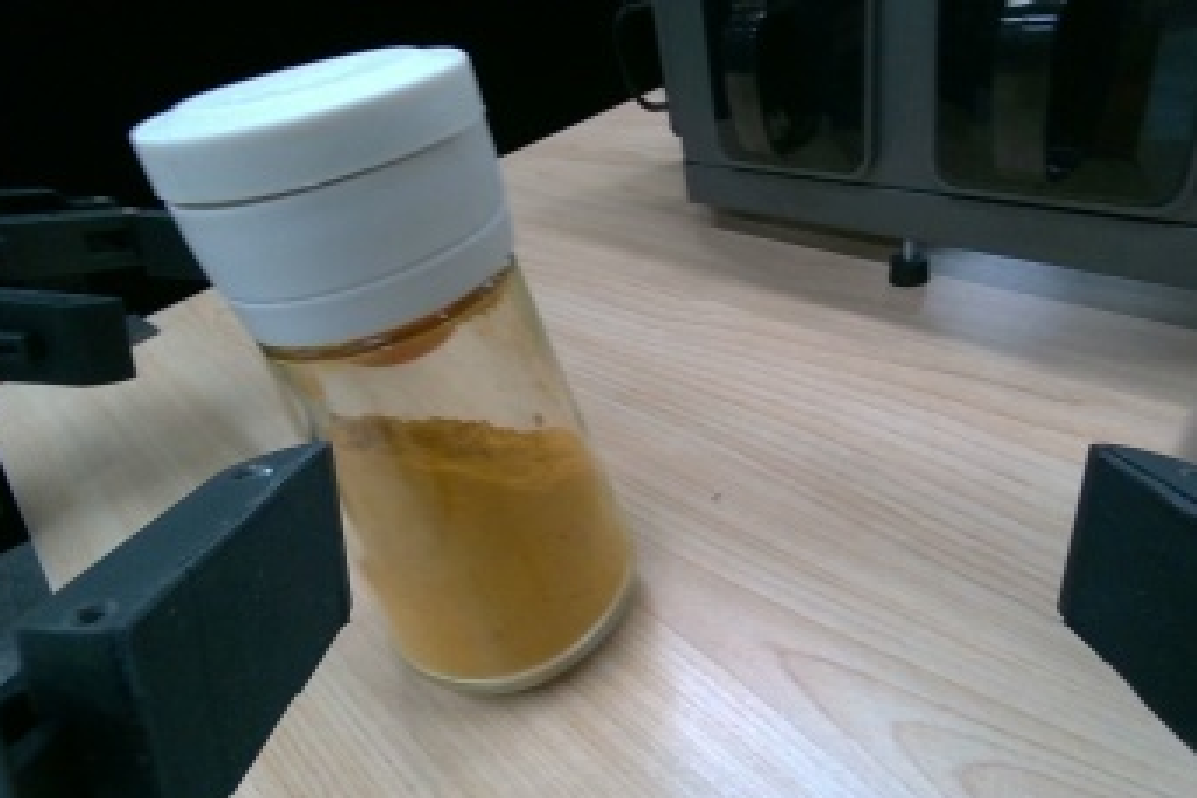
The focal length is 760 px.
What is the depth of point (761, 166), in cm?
30.4
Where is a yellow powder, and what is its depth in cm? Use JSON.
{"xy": [484, 516], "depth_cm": 14.8}
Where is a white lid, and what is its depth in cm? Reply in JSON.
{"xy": [323, 169], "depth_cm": 10.6}
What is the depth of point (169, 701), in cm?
6.1
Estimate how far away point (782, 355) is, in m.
0.281
